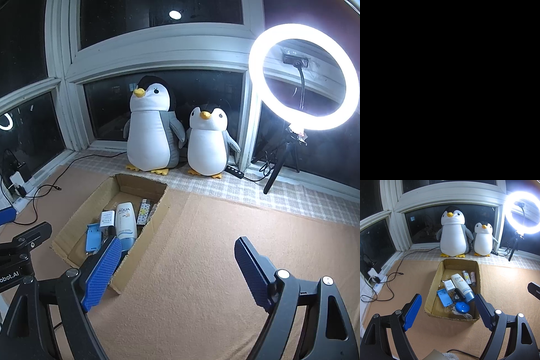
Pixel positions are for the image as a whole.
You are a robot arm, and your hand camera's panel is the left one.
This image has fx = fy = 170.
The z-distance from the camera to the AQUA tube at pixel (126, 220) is 14 inches.
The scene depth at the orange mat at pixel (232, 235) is 14 inches.
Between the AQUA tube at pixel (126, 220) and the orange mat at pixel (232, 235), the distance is 9 inches.
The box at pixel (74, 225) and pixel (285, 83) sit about 26 inches from each other.
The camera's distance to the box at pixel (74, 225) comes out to 13 inches.
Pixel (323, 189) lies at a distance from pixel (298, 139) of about 10 inches.
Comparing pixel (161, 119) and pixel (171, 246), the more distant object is pixel (161, 119).
